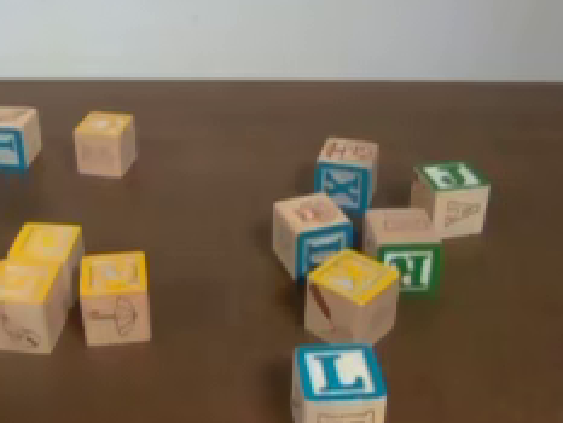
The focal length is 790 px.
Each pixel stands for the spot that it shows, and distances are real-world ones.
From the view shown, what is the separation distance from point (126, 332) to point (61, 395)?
4.3cm

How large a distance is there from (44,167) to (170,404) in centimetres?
23.0

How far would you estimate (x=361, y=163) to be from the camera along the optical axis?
452mm

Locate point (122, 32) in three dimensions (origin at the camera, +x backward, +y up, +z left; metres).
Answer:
(-0.611, 0.143, 0.128)

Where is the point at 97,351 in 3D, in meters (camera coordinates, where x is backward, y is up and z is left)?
(-0.356, -0.065, 0.085)

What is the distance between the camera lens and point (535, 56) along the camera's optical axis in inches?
24.60

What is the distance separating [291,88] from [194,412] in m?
0.34

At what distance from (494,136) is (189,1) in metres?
0.24

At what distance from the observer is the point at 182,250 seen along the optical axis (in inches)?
16.81

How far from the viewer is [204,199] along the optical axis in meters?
0.47

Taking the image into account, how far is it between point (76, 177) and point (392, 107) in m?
0.24

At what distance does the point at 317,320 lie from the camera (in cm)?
36.7

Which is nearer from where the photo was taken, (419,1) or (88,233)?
(88,233)

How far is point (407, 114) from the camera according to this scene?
0.58 meters

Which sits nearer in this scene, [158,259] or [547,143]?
[158,259]

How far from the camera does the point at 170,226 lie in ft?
1.47

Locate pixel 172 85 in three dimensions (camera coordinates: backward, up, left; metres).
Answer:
(-0.620, 0.101, 0.088)

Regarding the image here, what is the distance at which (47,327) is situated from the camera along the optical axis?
34.5 cm

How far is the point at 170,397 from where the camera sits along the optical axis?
1.099ft

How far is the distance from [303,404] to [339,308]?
6.4 cm

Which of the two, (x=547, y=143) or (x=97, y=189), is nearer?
(x=97, y=189)

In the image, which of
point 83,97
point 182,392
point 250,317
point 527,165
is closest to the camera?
point 182,392

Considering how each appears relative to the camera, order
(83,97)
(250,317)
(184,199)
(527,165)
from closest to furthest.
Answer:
(250,317) → (184,199) → (527,165) → (83,97)
